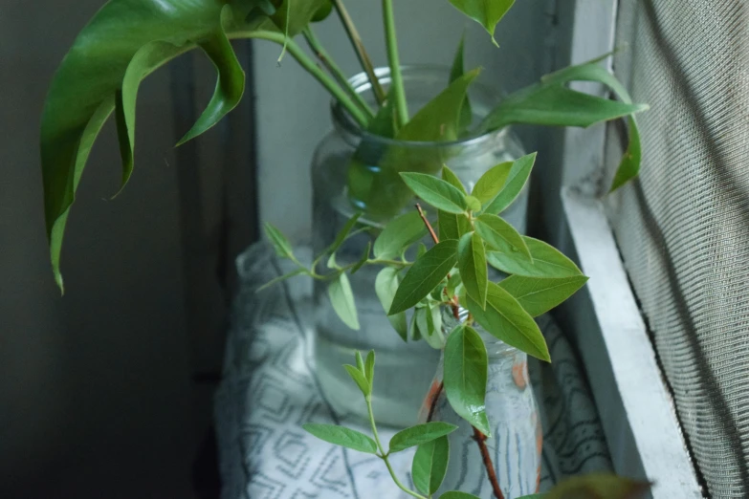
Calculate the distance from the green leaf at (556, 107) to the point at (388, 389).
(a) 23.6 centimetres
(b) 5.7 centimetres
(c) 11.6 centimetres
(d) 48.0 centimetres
a
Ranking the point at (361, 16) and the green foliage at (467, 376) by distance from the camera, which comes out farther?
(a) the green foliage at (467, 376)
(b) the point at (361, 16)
b
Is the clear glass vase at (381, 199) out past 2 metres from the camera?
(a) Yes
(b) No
b
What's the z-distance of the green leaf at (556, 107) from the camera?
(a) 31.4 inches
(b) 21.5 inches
a
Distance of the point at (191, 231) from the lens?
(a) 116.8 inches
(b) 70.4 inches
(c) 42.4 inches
c
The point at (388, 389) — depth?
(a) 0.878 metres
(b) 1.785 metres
a
